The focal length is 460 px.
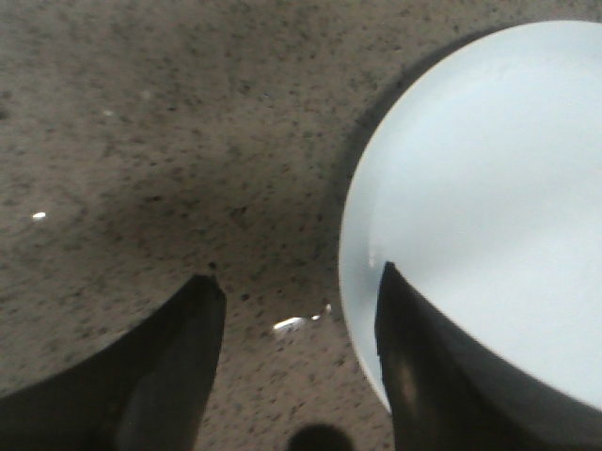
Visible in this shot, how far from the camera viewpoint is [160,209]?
0.176 metres

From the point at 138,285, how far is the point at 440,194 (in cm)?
12.3

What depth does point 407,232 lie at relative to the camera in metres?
0.185

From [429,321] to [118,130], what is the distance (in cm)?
13.3

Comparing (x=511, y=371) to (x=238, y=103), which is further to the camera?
(x=238, y=103)

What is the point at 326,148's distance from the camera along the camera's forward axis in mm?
183

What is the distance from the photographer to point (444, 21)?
7.26 inches

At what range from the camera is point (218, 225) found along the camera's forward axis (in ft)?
0.586

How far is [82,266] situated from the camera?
0.173 m

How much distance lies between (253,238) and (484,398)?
4.79 inches

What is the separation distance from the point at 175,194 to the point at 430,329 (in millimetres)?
115

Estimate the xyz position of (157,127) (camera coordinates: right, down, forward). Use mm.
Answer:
(-55, -29, 175)

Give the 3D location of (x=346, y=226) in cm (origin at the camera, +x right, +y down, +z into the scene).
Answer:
(1.7, 0.8, 17.1)

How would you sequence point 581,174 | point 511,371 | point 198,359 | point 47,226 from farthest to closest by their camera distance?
1. point 581,174
2. point 47,226
3. point 198,359
4. point 511,371

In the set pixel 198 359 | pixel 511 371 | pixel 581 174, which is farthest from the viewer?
pixel 581 174

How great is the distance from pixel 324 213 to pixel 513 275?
0.081 meters

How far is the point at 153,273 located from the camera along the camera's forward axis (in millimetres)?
176

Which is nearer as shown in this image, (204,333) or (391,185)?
(204,333)

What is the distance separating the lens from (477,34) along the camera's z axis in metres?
0.187

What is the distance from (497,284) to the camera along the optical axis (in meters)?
0.189

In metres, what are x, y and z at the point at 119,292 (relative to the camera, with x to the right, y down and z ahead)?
(-0.068, 0.033, 0.175)

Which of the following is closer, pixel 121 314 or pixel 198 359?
pixel 198 359
